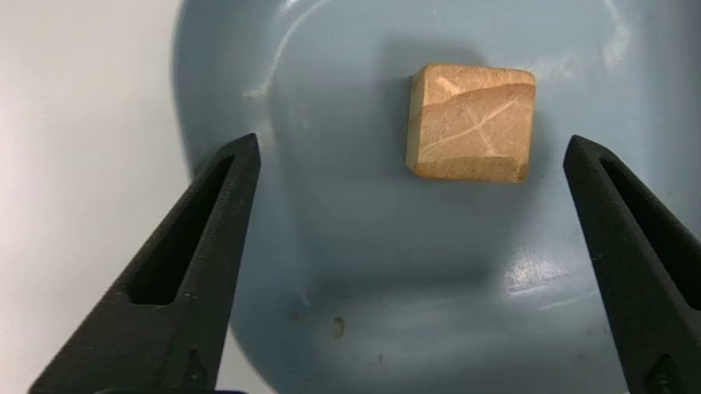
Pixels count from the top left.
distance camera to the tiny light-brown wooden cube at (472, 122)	11.5 cm
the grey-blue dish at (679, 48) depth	12.9 cm
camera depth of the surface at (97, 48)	14.1 cm
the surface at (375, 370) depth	14.4 cm
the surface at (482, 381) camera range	14.2 cm
